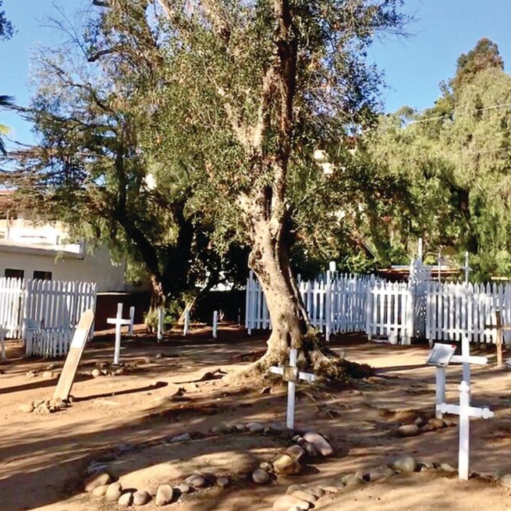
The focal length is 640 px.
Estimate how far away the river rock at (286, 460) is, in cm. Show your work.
Opposite edges: (272, 464), (301, 464)
True span: about 27.5 cm
Span in the image = 301 - 272 = 29 px
Depth = focal length * true span / span in the image = 640 * 27.5 / 29 = 606.9 cm
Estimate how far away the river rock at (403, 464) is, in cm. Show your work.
Opposite edges: (391, 464), (417, 464)
True span: about 23.8 cm
Span in the image = 417 - 391 = 26 px
Depth = focal length * true span / span in the image = 640 * 23.8 / 26 = 585.8 cm
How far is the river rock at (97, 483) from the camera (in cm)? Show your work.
Opposite edges: (84, 488), (111, 476)
True span: about 26.6 cm
Span in the image = sqrt((111 - 84)^2 + (488 - 476)^2) = 30 px
Depth = focal length * true span / span in the image = 640 * 26.6 / 30 = 567.5 cm
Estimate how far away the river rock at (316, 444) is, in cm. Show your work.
Opposite edges: (306, 432), (331, 455)
True span: about 34.6 cm
Span in the image = sqrt((331 - 306)^2 + (455 - 432)^2) = 34 px
Depth = focal length * true span / span in the image = 640 * 34.6 / 34 = 651.3 cm
